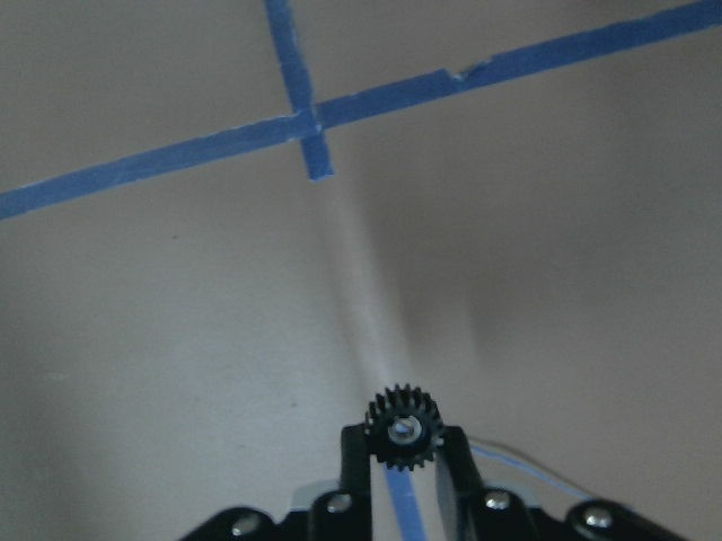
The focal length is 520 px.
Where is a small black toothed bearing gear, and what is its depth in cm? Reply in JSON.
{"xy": [404, 427], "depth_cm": 14.9}
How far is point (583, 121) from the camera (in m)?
0.190
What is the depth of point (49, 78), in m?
0.203
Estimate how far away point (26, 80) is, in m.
0.204
